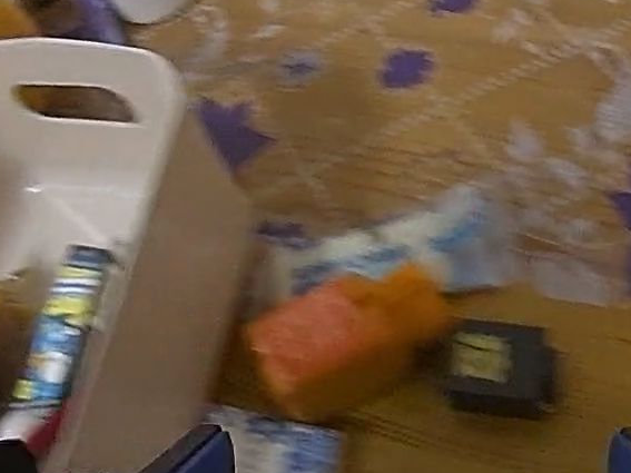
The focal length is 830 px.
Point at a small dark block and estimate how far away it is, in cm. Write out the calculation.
Pixel: (501, 366)
Endpoints: (447, 363), (557, 374)
Size in pixels = sqrt((557 - 447)**2 + (374 - 363)**2) = 111 px
Real size ~ 4.5 cm
Distance = focal length * real size / size in pixels = 830 * 4.5 / 111 = 33.6 cm
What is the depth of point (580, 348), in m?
0.364
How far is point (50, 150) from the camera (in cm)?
43.0
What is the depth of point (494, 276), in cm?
38.4
